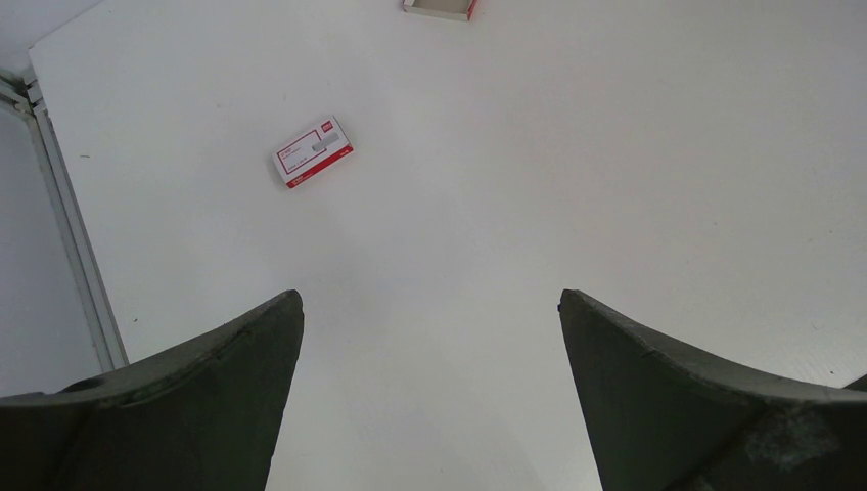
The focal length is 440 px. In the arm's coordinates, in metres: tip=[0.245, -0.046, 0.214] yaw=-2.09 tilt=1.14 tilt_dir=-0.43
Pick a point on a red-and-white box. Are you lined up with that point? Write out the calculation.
Red-and-white box: pixel (320, 145)
Going straight down, the gripper lands at: (483, 335)
Gap right in the picture ≈ -0.140 m
Gap up in the picture ≈ 0.169 m
Picture right, in the arm's axes = (cos(yaw), sin(yaw)) = (cos(-2.09), sin(-2.09)) = (-0.496, -0.868)
Picture up, in the arm's axes = (-sin(yaw), cos(yaw)) = (0.868, -0.496)
Move = gap right · picture right + gap up · picture up = -0.140 · (-0.496, -0.868) + 0.169 · (0.868, -0.496) = (0.216, 0.038) m
Target = tip + move = (0.245, -0.046) + (0.216, 0.038) = (0.461, -0.008) m
Distance to move = √(0.216² + 0.038²) = 0.219 m
Lined up (within 0.02 m)? 0.219 ≥ 0.02, so no
